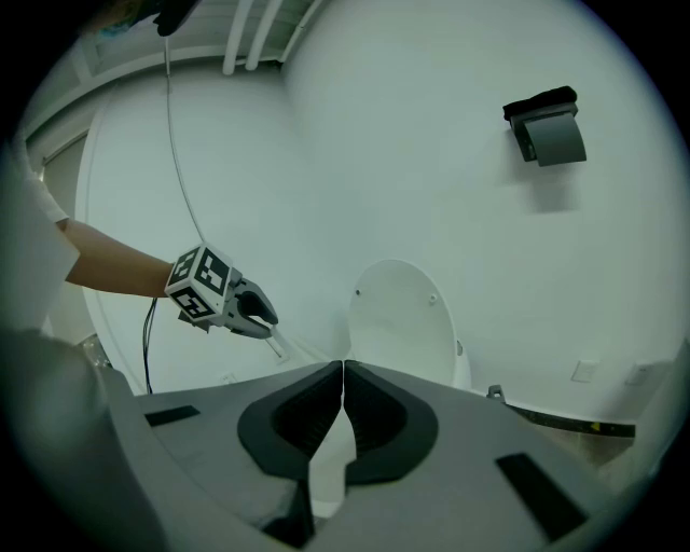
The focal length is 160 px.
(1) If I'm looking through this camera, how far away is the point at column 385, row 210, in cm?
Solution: 68.3cm
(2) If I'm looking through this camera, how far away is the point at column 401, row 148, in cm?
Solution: 51.1cm
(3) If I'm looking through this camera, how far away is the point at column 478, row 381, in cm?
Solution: 53.1cm
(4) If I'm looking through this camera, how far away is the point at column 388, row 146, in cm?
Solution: 54.6cm
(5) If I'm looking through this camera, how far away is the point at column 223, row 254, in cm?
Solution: 20.9cm
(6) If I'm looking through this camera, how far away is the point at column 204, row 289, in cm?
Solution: 16.2cm
